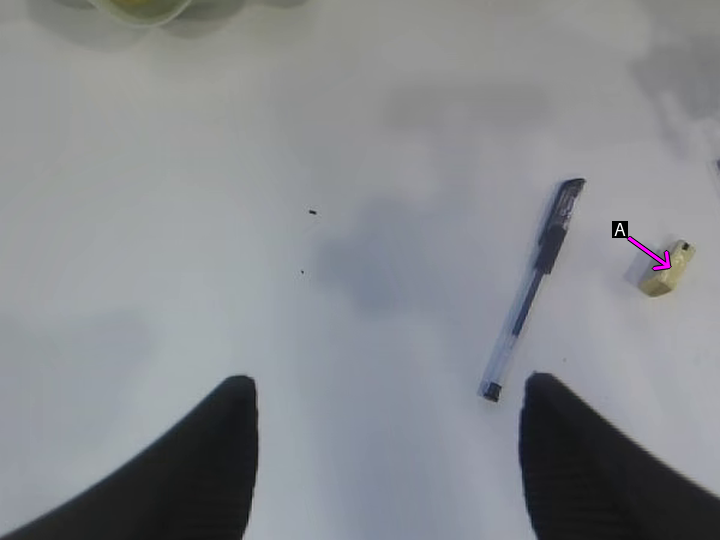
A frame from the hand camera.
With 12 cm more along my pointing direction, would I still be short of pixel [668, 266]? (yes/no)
Yes
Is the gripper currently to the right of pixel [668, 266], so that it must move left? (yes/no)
No
